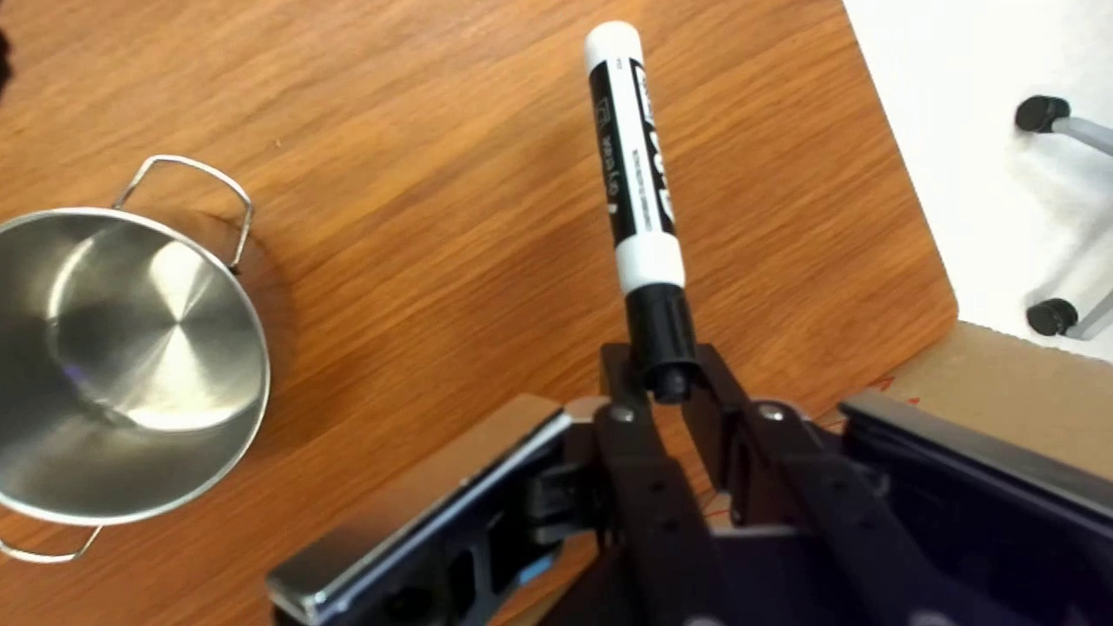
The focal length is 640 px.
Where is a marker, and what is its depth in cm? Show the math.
Location: (636, 173)
Edges: (609, 218), (671, 207)
Size in the image = √((671 - 609)² + (218 - 207)²) = 63 px
True size ≈ 1.7 cm
Depth = focal length · true size / size in the image = 640 · 1.7 / 63 = 17.3 cm
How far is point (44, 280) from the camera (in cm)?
23.5
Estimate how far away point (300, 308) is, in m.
0.263
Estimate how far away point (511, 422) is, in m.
0.122
